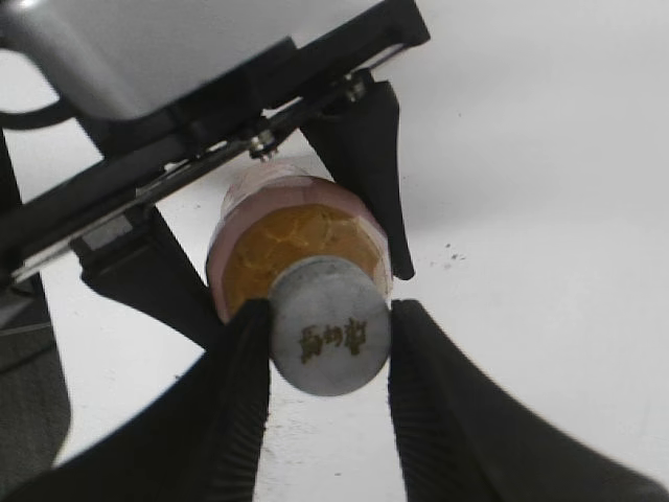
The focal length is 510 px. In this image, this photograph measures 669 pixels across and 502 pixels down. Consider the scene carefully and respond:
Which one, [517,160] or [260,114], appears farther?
[517,160]

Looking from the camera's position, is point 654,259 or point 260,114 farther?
point 654,259

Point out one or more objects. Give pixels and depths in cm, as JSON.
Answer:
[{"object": "cap", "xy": [331, 339], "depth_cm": 11.3}]

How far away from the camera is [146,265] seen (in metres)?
0.15

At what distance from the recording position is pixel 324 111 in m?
0.16

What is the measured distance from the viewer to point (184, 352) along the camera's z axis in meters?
0.33

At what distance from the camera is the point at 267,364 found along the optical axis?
0.11 m

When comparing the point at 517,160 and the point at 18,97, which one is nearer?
the point at 18,97

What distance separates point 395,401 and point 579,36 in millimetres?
311

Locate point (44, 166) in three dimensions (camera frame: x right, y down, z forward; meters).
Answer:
(-0.168, -0.037, 0.297)

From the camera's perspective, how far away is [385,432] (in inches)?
14.48

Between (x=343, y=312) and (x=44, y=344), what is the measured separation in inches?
12.11

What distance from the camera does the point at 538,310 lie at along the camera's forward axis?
36.9 centimetres

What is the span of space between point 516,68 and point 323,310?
0.28 meters

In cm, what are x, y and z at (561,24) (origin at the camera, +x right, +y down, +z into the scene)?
(14.3, -13.2, 33.0)

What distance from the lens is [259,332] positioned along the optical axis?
10.2 cm

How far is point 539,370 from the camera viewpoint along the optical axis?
1.244ft

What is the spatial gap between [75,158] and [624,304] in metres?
0.38
